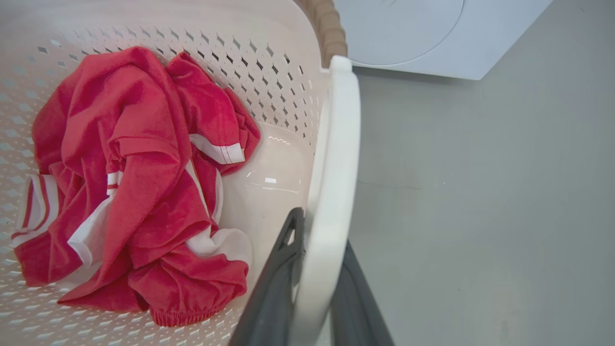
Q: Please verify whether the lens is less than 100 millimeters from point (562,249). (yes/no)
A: no
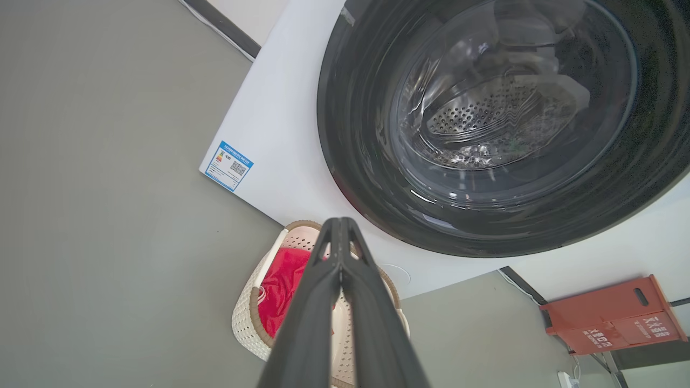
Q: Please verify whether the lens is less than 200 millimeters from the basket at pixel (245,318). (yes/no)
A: no
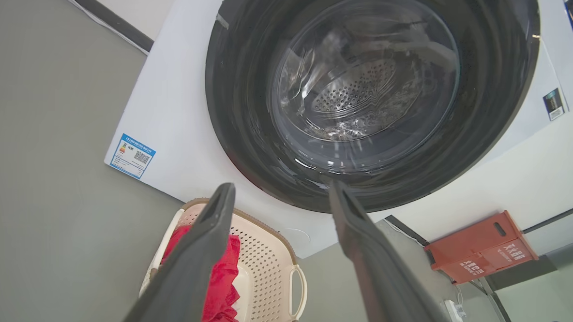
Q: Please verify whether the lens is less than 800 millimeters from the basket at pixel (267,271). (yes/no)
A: yes
